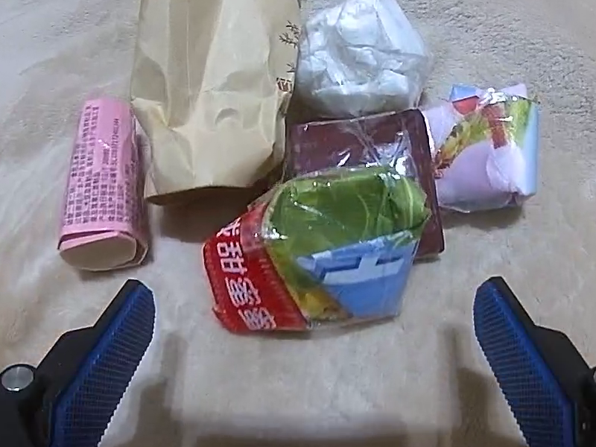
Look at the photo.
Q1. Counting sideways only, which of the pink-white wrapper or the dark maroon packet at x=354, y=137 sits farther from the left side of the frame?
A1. The pink-white wrapper.

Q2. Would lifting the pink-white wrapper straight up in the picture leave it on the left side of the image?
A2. No.

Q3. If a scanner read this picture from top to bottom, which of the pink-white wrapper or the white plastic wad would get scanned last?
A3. The pink-white wrapper.

